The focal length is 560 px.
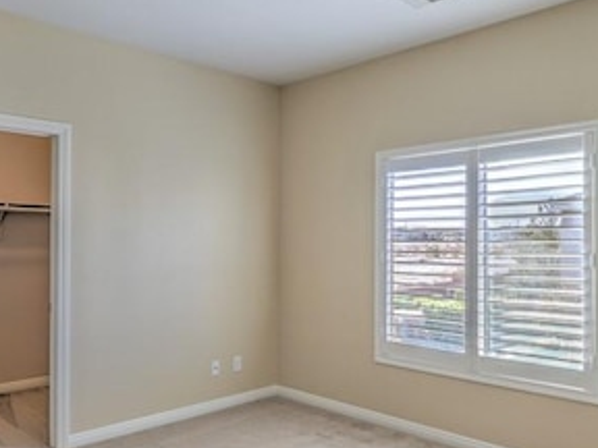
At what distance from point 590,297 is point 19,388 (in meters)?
4.88

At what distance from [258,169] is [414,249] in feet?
5.43

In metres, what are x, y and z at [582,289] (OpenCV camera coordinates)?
(1.63, 0.39, 3.32)

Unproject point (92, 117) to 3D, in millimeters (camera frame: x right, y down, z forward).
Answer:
(-1463, -738, 3959)

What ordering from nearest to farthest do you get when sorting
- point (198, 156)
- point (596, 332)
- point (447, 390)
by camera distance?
point (596, 332), point (447, 390), point (198, 156)

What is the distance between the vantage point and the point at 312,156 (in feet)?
16.4

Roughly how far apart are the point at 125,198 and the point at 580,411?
10.8ft

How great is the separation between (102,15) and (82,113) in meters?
0.67

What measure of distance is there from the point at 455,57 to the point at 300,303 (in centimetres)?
238

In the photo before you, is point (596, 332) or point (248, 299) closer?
point (596, 332)

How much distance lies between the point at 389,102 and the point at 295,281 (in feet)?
5.71

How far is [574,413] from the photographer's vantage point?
10.9 ft

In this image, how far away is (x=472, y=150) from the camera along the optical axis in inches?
153

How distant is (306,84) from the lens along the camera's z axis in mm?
5081

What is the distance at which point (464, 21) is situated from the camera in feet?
12.4

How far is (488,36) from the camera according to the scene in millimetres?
3853

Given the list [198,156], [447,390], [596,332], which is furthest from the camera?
[198,156]

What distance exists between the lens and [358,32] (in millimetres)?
3956

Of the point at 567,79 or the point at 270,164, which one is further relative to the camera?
the point at 270,164

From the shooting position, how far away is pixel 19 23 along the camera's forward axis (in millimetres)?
3626

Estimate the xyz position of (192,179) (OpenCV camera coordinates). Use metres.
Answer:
(-0.88, -0.35, 4.57)

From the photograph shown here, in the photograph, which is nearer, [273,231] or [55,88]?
[55,88]

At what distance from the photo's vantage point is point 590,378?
3.26 m
